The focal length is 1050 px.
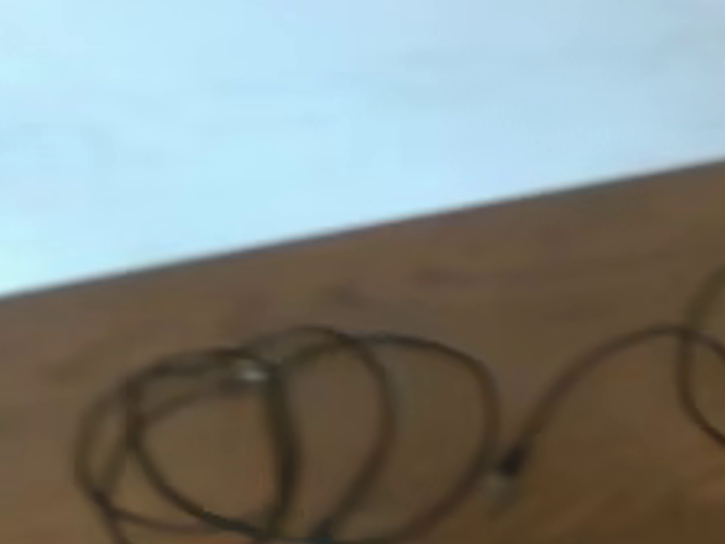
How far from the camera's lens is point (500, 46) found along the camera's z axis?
843 millimetres

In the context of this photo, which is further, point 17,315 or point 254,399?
point 17,315

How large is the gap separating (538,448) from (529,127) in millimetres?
297

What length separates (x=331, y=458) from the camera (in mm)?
748

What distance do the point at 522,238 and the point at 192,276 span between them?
0.932 feet

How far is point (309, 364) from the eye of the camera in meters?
0.82

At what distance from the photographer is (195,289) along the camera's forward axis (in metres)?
0.90

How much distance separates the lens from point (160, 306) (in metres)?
0.89

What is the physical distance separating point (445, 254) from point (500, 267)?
5.1 cm

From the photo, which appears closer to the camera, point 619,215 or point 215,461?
point 215,461

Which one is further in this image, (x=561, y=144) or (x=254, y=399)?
(x=561, y=144)

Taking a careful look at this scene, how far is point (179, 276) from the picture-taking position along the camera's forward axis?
91.6 cm

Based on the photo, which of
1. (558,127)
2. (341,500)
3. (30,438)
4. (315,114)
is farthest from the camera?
(558,127)

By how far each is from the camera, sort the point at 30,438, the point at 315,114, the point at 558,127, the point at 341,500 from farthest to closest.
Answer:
the point at 558,127
the point at 315,114
the point at 30,438
the point at 341,500

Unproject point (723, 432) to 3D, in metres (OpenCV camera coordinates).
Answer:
(0.256, 0.113, 0.722)

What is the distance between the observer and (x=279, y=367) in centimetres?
82.1

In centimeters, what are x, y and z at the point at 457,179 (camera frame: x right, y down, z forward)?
(8.4, -7.8, 91.7)

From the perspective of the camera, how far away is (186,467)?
75.5 cm

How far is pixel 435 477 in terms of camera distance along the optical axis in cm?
72.2

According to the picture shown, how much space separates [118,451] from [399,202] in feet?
1.05

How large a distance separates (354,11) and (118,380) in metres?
0.33

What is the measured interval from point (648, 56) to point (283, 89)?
0.30m

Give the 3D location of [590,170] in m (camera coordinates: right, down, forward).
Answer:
(0.204, -0.089, 0.938)
